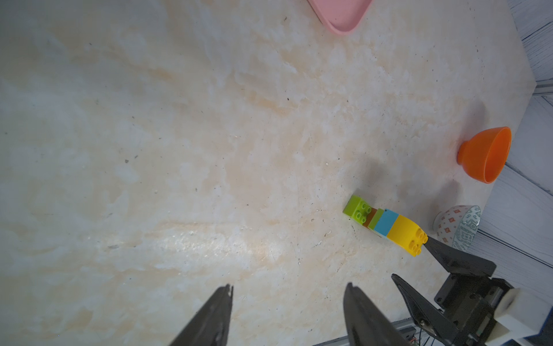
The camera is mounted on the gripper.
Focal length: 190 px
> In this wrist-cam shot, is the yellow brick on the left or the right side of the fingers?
right
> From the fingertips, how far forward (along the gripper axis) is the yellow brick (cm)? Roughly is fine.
I'd say 12cm.
